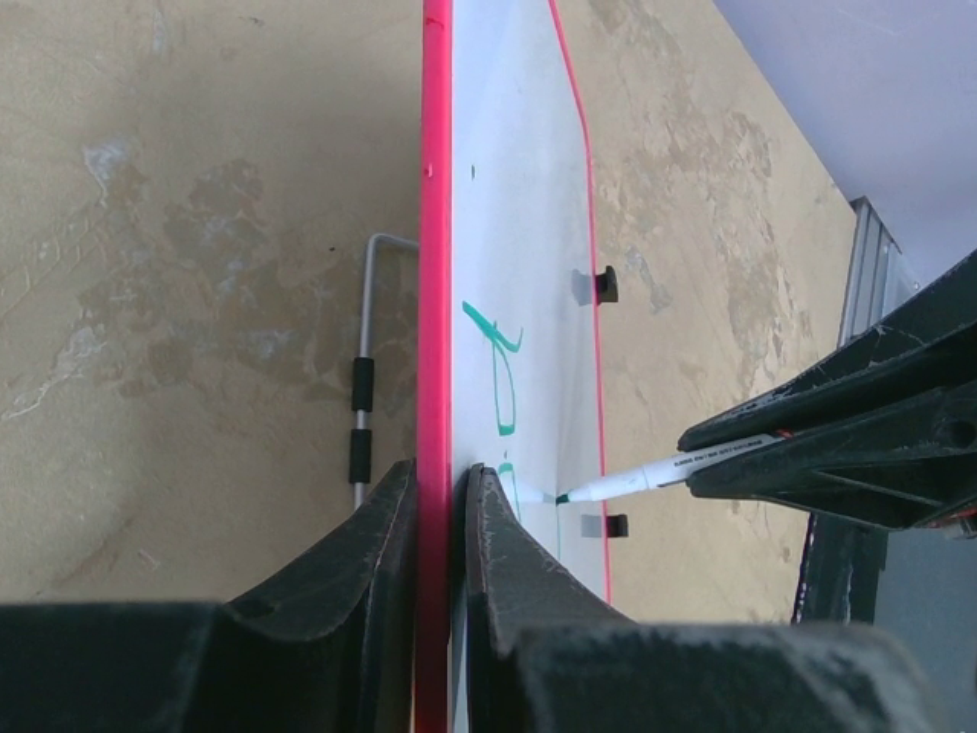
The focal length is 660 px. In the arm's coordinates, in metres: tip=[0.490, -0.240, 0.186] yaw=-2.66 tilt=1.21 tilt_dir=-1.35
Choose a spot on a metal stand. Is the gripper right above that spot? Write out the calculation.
Metal stand: at (364, 365)
Where the gripper would land: (240, 519)
Gap right in the picture: about 0.051 m
Gap up in the picture: about 0.077 m
Picture right, in the arm's axes = (cos(yaw), sin(yaw)) = (cos(-2.66), sin(-2.66)) = (-0.886, -0.463)
Picture up, in the arm's axes = (-sin(yaw), cos(yaw)) = (0.463, -0.886)
Move = gap right * picture right + gap up * picture up = 0.051 * (-0.886, -0.463) + 0.077 * (0.463, -0.886) = (-0.010, -0.092) m
New position = tip + move = (0.490, -0.240) + (-0.010, -0.092) = (0.480, -0.332) m
Length of the move = sqrt((-0.010)^2 + (-0.092)^2) = 0.093 m
Lined up (within 0.02 m)? 0.093 >= 0.02, so no
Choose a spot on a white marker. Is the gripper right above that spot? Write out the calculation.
White marker: at (666, 472)
Where the gripper would land: (240, 519)
Gap right in the picture: about 0.106 m
Gap up in the picture: about 0.012 m
Picture right, in the arm's axes = (cos(yaw), sin(yaw)) = (cos(-2.66), sin(-2.66)) = (-0.886, -0.463)
Picture up, in the arm's axes = (-sin(yaw), cos(yaw)) = (0.463, -0.886)
Move = gap right * picture right + gap up * picture up = 0.106 * (-0.886, -0.463) + 0.012 * (0.463, -0.886) = (-0.088, -0.060) m
New position = tip + move = (0.490, -0.240) + (-0.088, -0.060) = (0.402, -0.300) m
Length of the move = sqrt((-0.088)^2 + (-0.060)^2) = 0.107 m
Lined up (within 0.02 m)? 0.107 >= 0.02, so no
